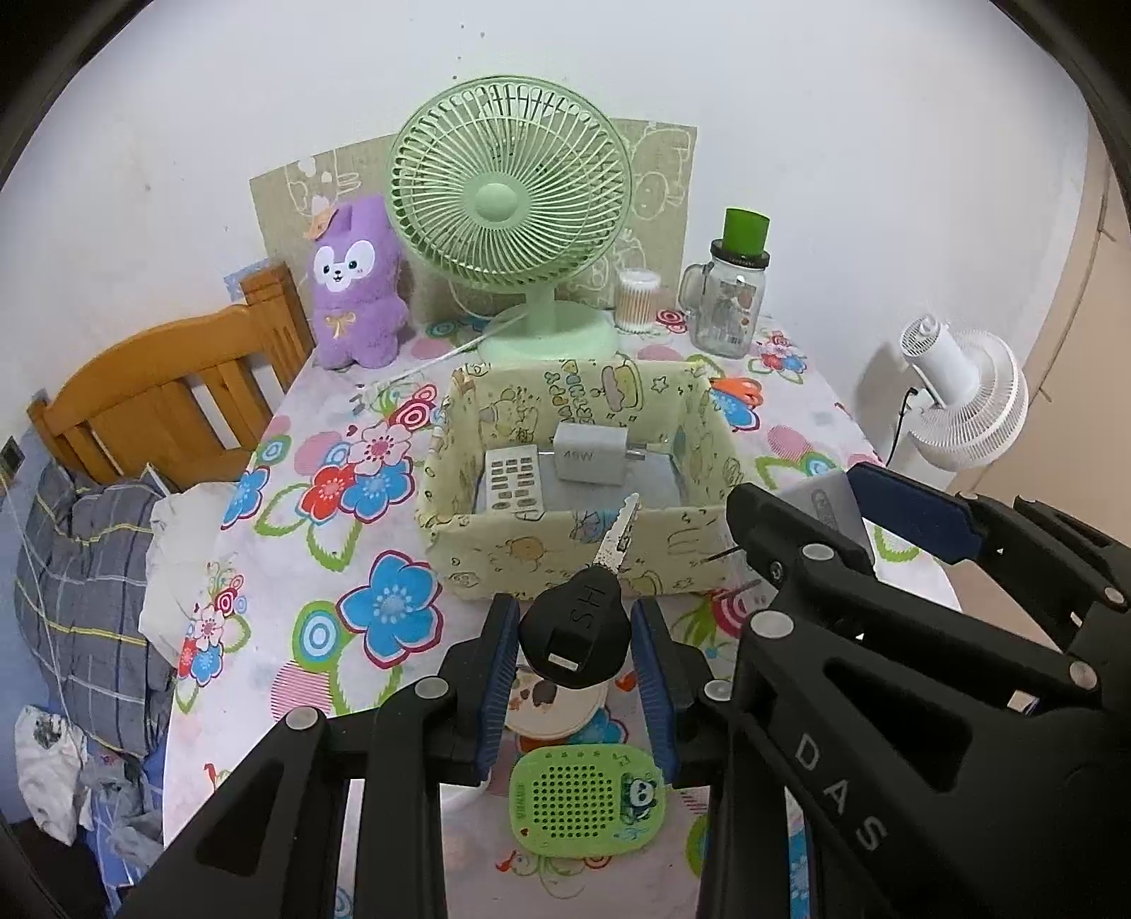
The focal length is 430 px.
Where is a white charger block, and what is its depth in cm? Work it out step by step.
Pixel: (587, 451)
Opposite edges: (554, 450), (627, 457)
Apparent span = sqrt((627 - 554)^2 + (457 - 450)^2) = 73 px
Physical span: about 5.7 cm
Depth = focal length * physical span / apparent span = 430 * 5.7 / 73 = 33.6 cm
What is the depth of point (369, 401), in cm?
45.3
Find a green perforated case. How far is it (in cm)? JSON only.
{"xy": [579, 799], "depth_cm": 20.8}
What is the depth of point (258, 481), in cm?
37.5
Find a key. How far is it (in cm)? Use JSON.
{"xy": [575, 630], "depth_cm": 11.4}
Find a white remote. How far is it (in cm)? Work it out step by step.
Pixel: (512, 480)
Opposite edges: (482, 483), (540, 477)
Apparent span = sqrt((540 - 482)^2 + (483 - 477)^2) = 58 px
Physical span: about 4.6 cm
Depth = focal length * physical span / apparent span = 430 * 4.6 / 58 = 34.1 cm
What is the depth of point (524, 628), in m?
0.118
